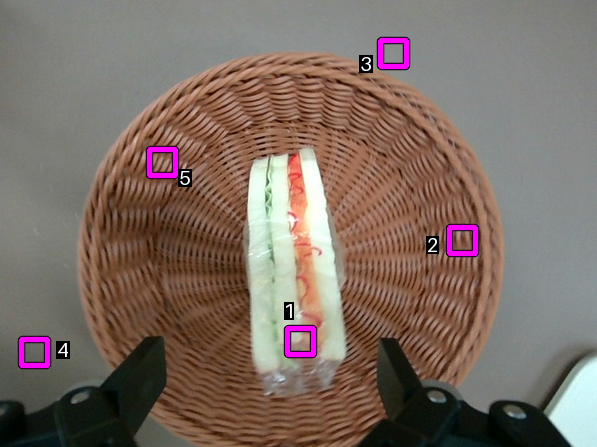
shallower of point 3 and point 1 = point 1
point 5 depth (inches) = 10.1
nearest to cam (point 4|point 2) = point 2
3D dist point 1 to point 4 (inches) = 10.4
